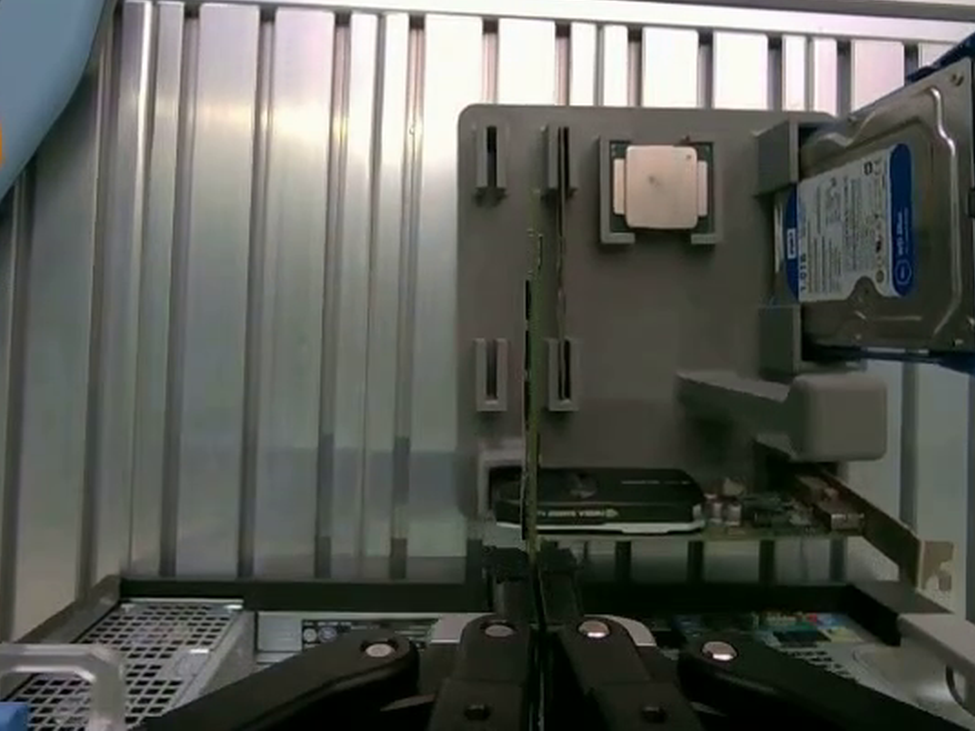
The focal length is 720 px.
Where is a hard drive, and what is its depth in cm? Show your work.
Position in the image: (906, 217)
Edge pixels: (907, 351), (911, 83)
Size in the image = √((911 - 907)² + (351 - 83)²) = 268 px
Real size ≈ 10.2 cm
Distance from the camera = focal length · real size / size in the image = 720 · 10.2 / 268 = 27.4 cm
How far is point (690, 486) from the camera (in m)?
0.32
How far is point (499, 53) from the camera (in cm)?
38.9
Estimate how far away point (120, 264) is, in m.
0.37
